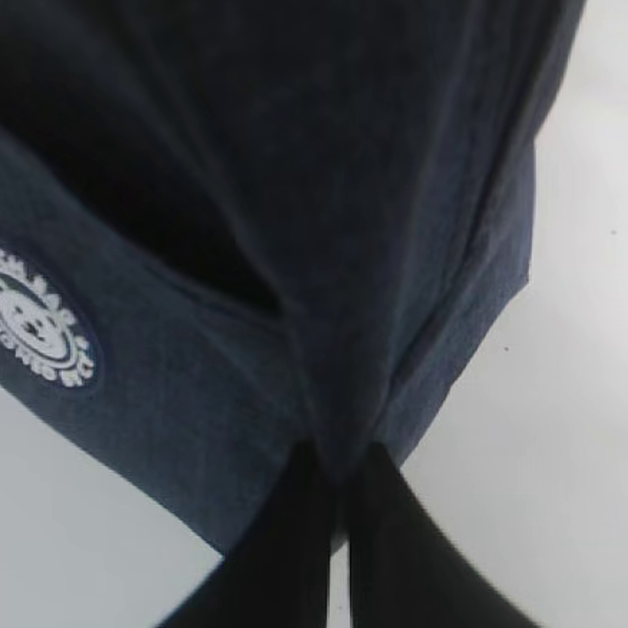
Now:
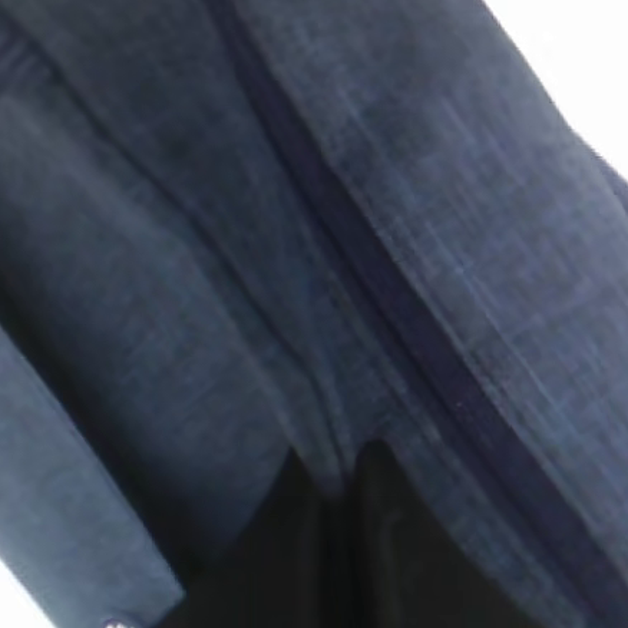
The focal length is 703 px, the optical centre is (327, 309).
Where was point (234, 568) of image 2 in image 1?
on the gripper
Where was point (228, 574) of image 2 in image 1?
on the gripper
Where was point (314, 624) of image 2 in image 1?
on the gripper
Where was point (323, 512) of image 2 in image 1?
on the gripper
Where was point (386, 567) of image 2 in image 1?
on the gripper
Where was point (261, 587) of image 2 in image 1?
on the gripper
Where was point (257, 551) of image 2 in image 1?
on the gripper
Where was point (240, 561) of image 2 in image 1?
on the gripper
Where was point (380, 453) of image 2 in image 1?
on the gripper
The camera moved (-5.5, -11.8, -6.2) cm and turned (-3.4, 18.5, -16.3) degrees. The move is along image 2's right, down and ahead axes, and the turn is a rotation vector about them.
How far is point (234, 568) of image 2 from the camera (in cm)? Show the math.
Match in image 1: it moves with the camera, so can't triangulate
Estimated depth ≈ 8.0 cm
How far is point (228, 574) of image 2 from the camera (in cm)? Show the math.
Match in image 1: it moves with the camera, so can't triangulate
Estimated depth ≈ 7.8 cm
